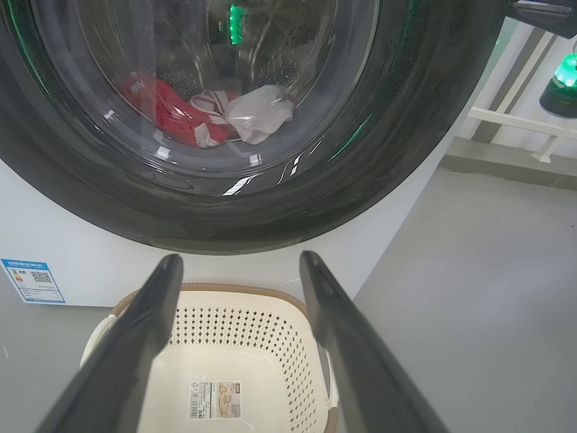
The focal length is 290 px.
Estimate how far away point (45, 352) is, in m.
0.487
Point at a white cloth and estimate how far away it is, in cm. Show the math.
Position in the image: (259, 110)
Opposite edges: (235, 129), (283, 93)
Apparent size = sqrt((283 - 235)^2 + (129 - 93)^2) = 60 px
Actual size: about 8.3 cm
Distance = focal length * actual size / apparent size = 290 * 8.3 / 60 = 40.1 cm
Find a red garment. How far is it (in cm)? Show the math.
Position in the image: (185, 124)
Opposite edges: (125, 77), (213, 145)
Apparent size = sqrt((213 - 125)^2 + (145 - 77)^2) = 111 px
Actual size: about 14.4 cm
Distance = focal length * actual size / apparent size = 290 * 14.4 / 111 = 37.6 cm
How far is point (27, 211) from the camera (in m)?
0.382
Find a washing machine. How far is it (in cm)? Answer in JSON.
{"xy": [107, 181], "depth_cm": 32.8}
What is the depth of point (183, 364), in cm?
50.3
